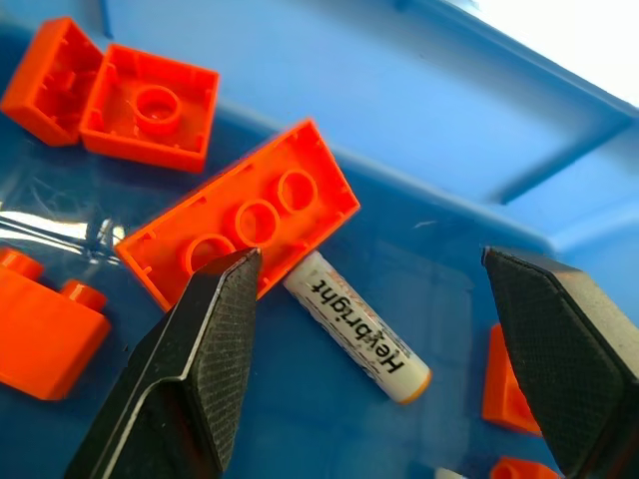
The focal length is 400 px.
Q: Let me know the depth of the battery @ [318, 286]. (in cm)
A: I'd estimate 11.2 centimetres.
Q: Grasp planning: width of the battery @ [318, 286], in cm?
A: Approximately 1.4 centimetres.
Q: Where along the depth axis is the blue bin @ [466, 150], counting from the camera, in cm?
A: Estimated at 12.8 centimetres.
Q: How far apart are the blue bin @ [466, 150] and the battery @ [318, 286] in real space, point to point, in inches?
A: That's roughly 2.6 inches.
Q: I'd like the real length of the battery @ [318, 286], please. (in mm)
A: I'd say 51 millimetres.
